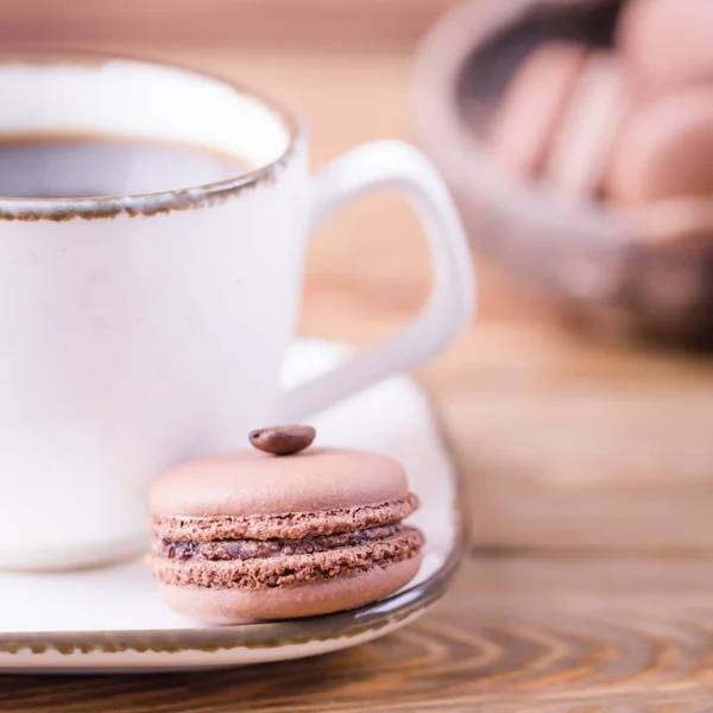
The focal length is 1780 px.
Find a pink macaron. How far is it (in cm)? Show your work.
Position in the image: (282, 534)
Endpoints: (151, 546), (420, 531)
Apparent size = √((420 - 151)² + (546 - 531)²) = 269 px
Actual size ≈ 4.3 cm
Distance = focal length × actual size / apparent size = 1780 × 4.3 / 269 = 28.5 cm
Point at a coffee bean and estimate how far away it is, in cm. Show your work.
Position in the image: (283, 439)
Endpoints: (250, 441), (315, 435)
Apparent size = √((315 - 250)² + (441 - 435)²) = 65 px
Actual size ≈ 1.1 cm
Distance = focal length × actual size / apparent size = 1780 × 1.1 / 65 = 30.1 cm
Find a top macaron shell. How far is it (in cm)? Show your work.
Position in the image: (277, 484)
Endpoints: (151, 491), (405, 474)
Apparent size = √((405 - 151)² + (491 - 474)²) = 255 px
Actual size ≈ 4.1 cm
Distance = focal length × actual size / apparent size = 1780 × 4.1 / 255 = 28.6 cm
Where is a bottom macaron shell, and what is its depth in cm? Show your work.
Position in the image: (288, 597)
Endpoints: (174, 609), (414, 575)
Apparent size = √((414 - 174)² + (609 - 575)²) = 242 px
Actual size ≈ 3.8 cm
Distance = focal length × actual size / apparent size = 1780 × 3.8 / 242 = 28.0 cm
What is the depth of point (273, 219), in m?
0.32
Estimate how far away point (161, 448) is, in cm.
31.5
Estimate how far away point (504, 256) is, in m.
0.46
